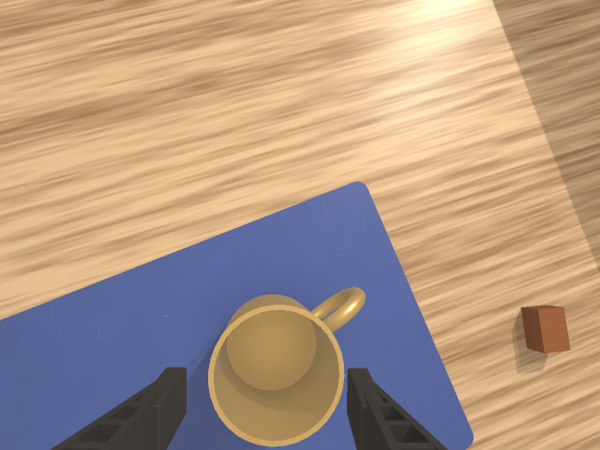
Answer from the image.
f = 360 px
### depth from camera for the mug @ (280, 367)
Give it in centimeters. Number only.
28.8

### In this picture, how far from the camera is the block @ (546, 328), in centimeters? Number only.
30.1

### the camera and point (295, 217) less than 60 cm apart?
Yes.

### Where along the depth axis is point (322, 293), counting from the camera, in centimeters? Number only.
30.3

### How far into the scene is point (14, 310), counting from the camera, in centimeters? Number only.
27.6

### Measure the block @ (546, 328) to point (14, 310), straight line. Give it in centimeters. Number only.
42.2

